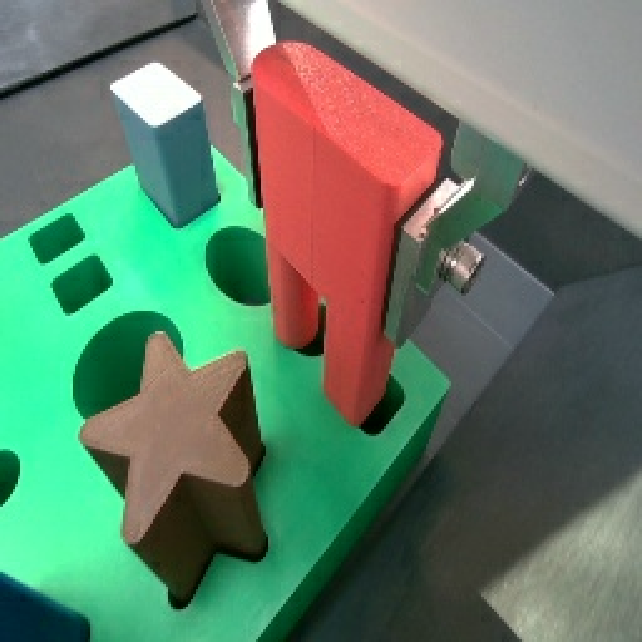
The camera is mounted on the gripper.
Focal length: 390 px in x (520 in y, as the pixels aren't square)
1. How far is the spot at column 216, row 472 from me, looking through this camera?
4.5 inches
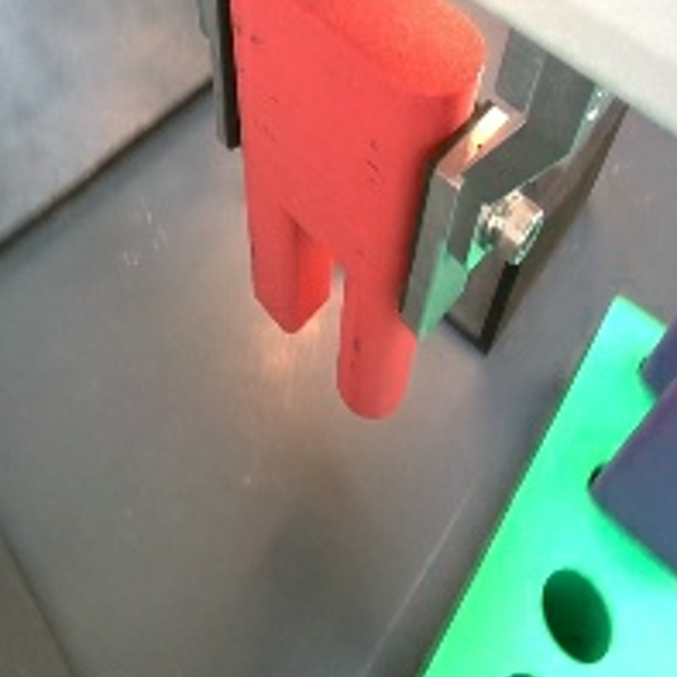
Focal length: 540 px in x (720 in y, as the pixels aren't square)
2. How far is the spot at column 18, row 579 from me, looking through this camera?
8.1 inches
